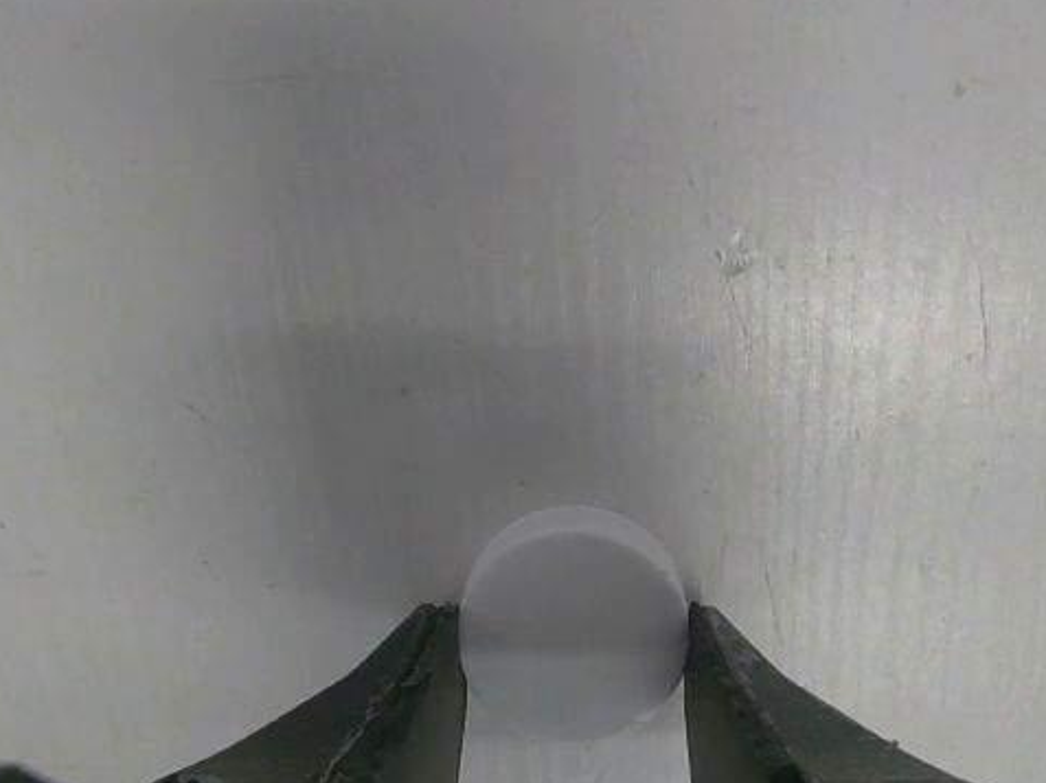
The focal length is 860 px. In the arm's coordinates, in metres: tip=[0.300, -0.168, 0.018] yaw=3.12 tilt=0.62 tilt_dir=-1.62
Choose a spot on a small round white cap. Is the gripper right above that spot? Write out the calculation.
Small round white cap: pixel (573, 610)
Going straight down, the gripper lands at: (578, 623)
Gap right in the picture ≈ -0.001 m
Gap up in the picture ≈ 0.006 m
Picture right, in the arm's axes = (cos(yaw), sin(yaw)) = (cos(3.12), sin(3.12)) = (-1.000, 0.022)
Picture up, in the arm's axes = (-sin(yaw), cos(yaw)) = (-0.022, -1.000)
Move = gap right × picture right + gap up × picture up = -0.001 × (-1.000, 0.022) + 0.006 × (-0.022, -1.000) = (0.001, -0.006) m
Target = tip + move = (0.300, -0.168) + (0.001, -0.006) = (0.301, -0.174) m
Distance to move = √(0.001² + (-0.006)²) = 0.006 m
Lined up (within 0.02 m)? 0.006 < 0.02, so yes
